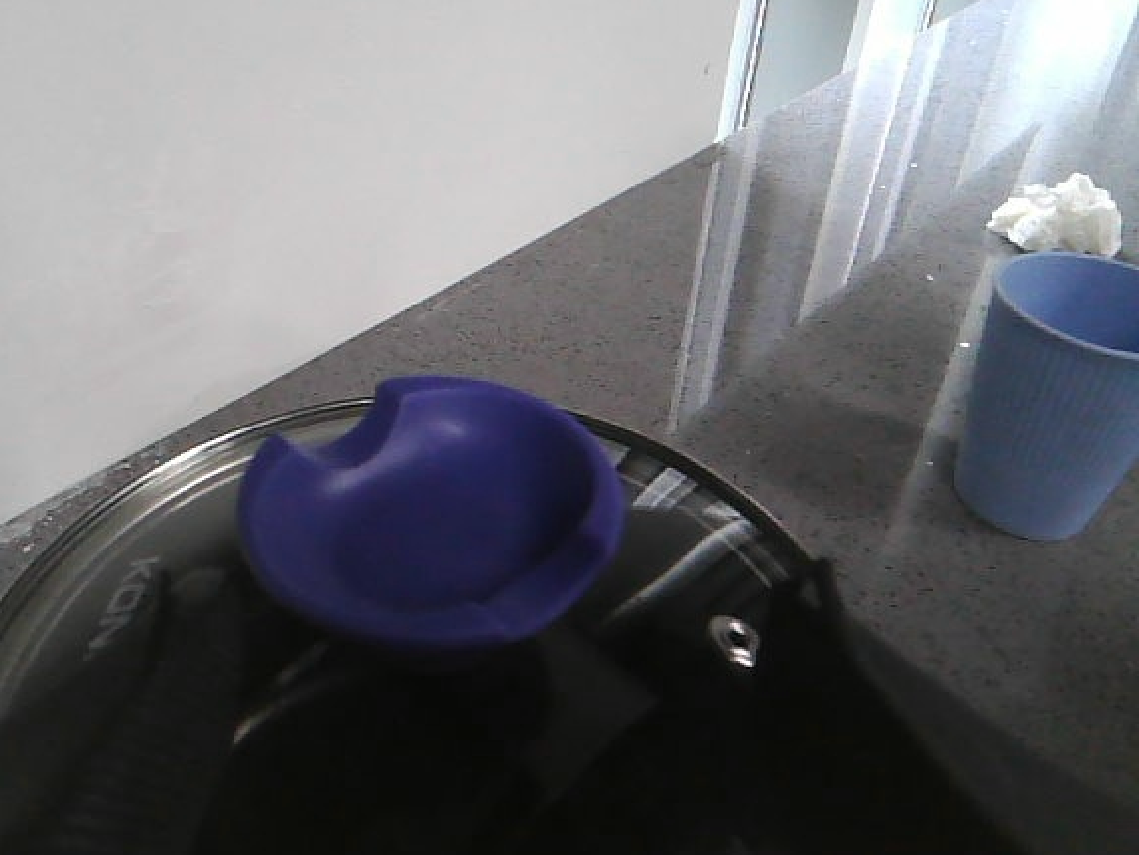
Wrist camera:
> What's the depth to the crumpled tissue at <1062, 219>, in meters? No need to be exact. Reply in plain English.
Along the camera's viewing axis, the crumpled tissue at <1062, 219> is 0.62 meters out.
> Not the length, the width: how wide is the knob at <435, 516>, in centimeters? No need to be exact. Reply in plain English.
The breadth of the knob at <435, 516> is about 6 centimeters.
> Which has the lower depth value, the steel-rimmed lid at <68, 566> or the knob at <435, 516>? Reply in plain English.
The nearer to the camera, of the steel-rimmed lid at <68, 566> and the knob at <435, 516>, is the knob.
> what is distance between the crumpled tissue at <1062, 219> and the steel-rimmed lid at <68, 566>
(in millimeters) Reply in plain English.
The straight-line distance between the crumpled tissue at <1062, 219> and the steel-rimmed lid at <68, 566> is 620 millimeters.
